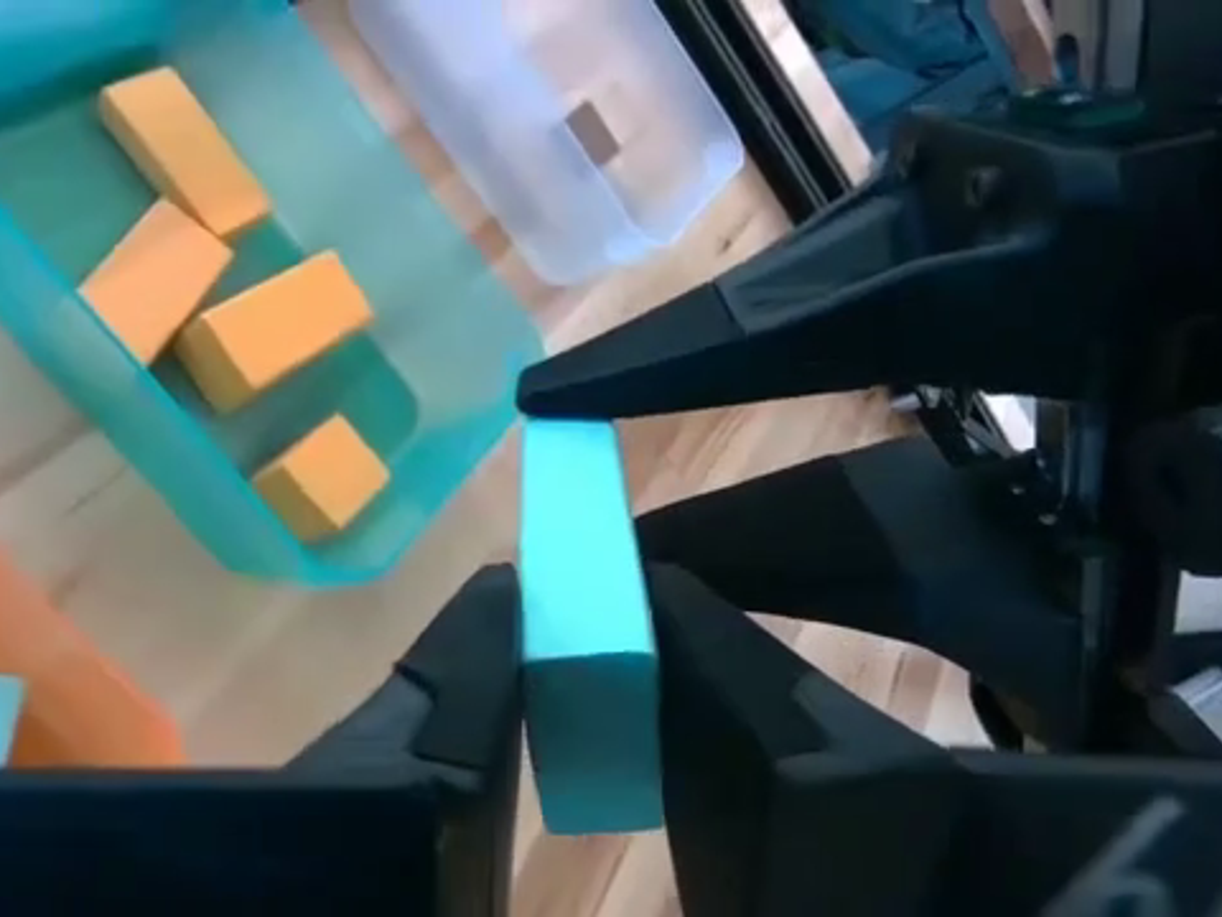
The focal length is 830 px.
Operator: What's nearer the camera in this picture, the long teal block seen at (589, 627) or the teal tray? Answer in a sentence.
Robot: Pretty sure it's the long teal block.
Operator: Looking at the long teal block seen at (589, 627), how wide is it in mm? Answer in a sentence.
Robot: I'd put it at 13 mm.
